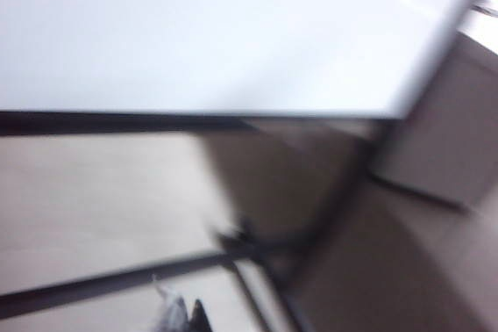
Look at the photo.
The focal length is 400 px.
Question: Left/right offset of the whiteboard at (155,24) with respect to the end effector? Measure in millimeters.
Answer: 66mm left, more or less.

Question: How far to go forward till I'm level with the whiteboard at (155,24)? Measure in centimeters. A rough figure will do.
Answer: Around 36cm to go.

